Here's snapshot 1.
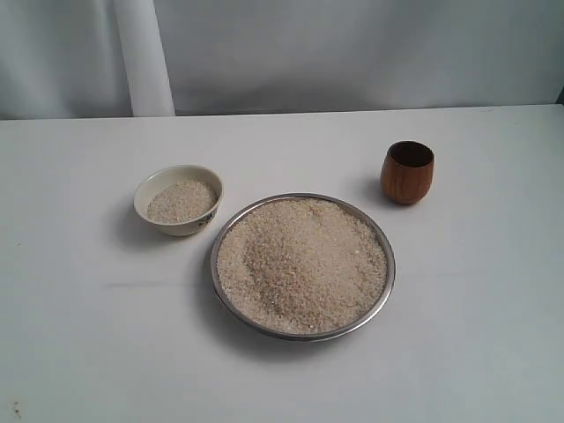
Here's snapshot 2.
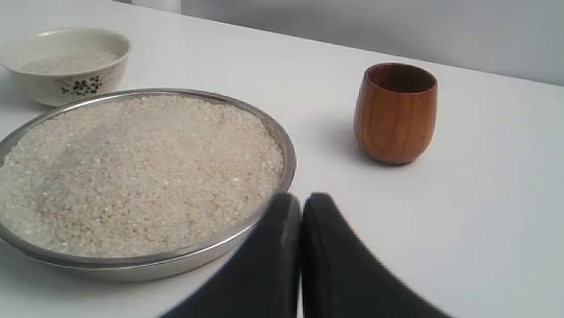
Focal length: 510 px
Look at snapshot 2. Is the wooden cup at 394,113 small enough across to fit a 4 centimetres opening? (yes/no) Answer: no
